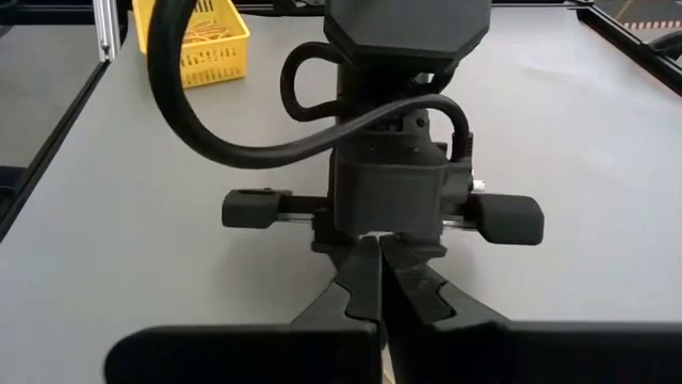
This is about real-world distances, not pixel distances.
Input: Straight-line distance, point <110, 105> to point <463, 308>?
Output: 43.5 cm
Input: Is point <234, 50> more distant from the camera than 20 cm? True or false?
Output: True
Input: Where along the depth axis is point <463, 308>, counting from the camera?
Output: 6.3 cm
